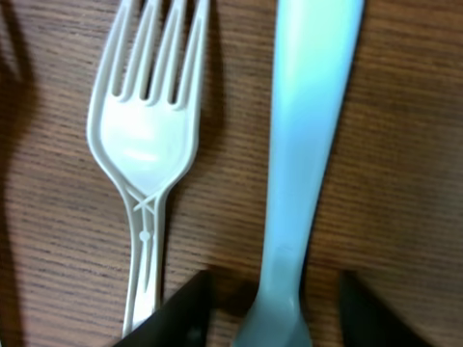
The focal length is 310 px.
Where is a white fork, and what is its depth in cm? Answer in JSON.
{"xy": [144, 120], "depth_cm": 8.1}
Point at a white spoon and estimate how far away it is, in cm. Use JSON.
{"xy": [317, 23], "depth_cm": 8.0}
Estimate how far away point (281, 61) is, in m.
0.084
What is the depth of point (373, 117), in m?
0.092
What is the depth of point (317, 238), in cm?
9.7
